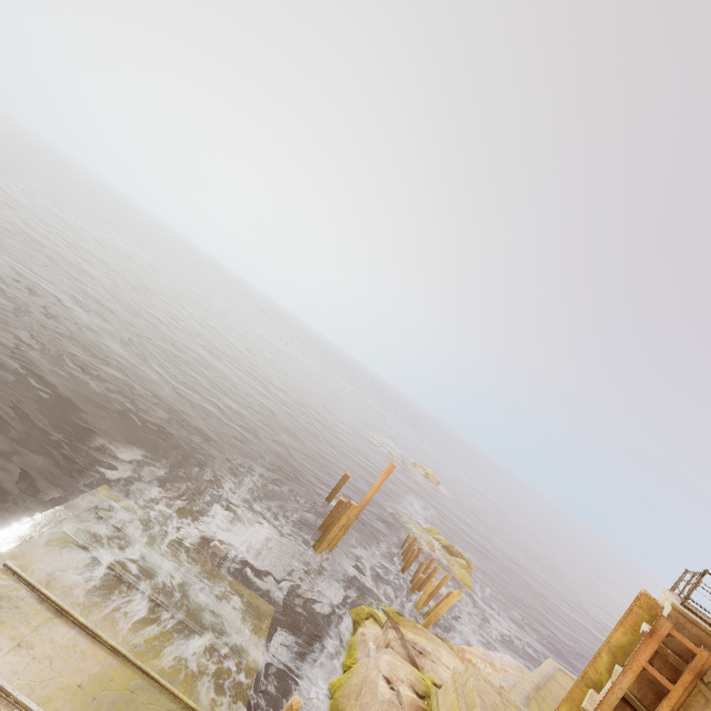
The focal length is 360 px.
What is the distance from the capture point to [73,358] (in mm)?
19719

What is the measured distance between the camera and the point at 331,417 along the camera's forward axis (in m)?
51.3

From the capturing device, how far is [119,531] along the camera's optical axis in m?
10.7

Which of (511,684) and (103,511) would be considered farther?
(511,684)

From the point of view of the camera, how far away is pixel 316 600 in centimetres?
1480

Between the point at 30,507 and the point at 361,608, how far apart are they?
38.4 feet

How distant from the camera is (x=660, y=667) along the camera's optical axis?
7.67 metres

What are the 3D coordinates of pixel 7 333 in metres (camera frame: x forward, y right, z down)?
(17.70, -17.34, -1.08)

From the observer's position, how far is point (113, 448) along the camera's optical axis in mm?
15188

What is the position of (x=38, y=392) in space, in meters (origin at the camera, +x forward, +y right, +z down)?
(15.26, -13.61, 1.60)

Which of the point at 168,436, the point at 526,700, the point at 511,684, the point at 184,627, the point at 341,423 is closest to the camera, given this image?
the point at 184,627

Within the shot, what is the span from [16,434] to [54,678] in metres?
9.16

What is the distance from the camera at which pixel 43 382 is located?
52.9 ft

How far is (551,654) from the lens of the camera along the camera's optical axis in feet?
83.7

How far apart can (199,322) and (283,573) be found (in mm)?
43122

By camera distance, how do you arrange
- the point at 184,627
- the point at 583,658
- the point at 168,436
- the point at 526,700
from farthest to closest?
1. the point at 583,658
2. the point at 168,436
3. the point at 526,700
4. the point at 184,627

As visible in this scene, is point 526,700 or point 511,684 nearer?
point 526,700

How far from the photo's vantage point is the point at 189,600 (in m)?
10.1

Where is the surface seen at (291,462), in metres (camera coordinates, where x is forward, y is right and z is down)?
(26.42, -4.75, 7.97)

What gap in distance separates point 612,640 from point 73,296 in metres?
36.9

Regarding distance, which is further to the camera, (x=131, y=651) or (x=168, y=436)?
(x=168, y=436)

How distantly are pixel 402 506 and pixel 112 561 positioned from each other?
2882cm

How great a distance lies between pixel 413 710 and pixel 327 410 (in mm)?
44613
